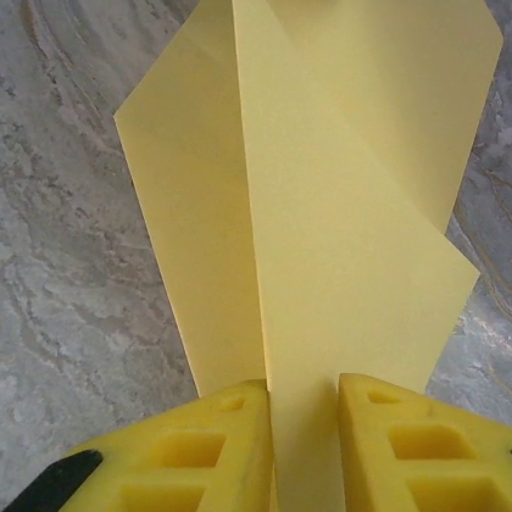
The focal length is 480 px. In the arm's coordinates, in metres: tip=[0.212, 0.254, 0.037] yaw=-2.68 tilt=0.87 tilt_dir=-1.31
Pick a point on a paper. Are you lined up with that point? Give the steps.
Paper: pixel (296, 133)
Where the gripper would land if lowered straight down: (308, 400)
Offset right in the picture ≈ -0.006 m
Offset up in the picture ≈ 0.048 m
Picture right, in the arm's axes = (cos(yaw), sin(yaw)) = (cos(-2.68), sin(-2.68)) = (-0.895, -0.445)
Picture up, in the arm's axes = (-sin(yaw), cos(yaw)) = (0.445, -0.895)
Move = offset right × picture right + offset up × picture up = -0.006 × (-0.895, -0.445) + 0.048 × (0.445, -0.895) = (0.027, -0.040) m
Goal = tip + move = (0.212, 0.254) + (0.027, -0.040) = (0.239, 0.214) m
Distance to move = √(0.027² + (-0.040)²) = 0.048 m
Lined up (within 0.02 m)? 0.048 ≥ 0.02, so no
